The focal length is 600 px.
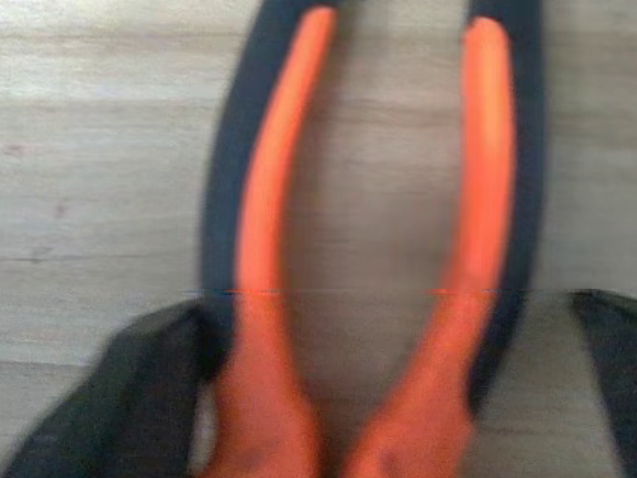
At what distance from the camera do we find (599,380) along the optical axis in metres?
0.09

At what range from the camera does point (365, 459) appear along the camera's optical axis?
9.7cm

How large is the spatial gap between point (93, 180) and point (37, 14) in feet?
0.11

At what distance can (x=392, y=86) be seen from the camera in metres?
0.11

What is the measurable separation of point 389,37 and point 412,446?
72mm

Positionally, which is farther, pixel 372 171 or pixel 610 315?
pixel 372 171

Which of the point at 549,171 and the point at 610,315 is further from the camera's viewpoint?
the point at 549,171

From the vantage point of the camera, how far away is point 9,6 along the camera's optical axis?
114 millimetres

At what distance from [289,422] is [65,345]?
4.7 centimetres

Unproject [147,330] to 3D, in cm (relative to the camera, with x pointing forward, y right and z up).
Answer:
(8.1, -2.3, -1.2)

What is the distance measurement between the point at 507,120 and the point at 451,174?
0.049ft

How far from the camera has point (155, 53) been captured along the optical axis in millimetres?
111

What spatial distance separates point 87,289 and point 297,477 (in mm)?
52

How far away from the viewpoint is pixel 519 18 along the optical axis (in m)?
0.10

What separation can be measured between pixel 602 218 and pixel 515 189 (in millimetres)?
22

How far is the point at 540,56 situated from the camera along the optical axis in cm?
9.9

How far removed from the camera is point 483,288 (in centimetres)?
9.4

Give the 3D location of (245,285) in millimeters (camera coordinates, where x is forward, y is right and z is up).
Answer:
(97, -12, -8)

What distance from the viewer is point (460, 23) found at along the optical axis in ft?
0.36

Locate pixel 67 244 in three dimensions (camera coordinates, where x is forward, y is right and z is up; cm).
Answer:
(11.1, -4.6, -0.1)
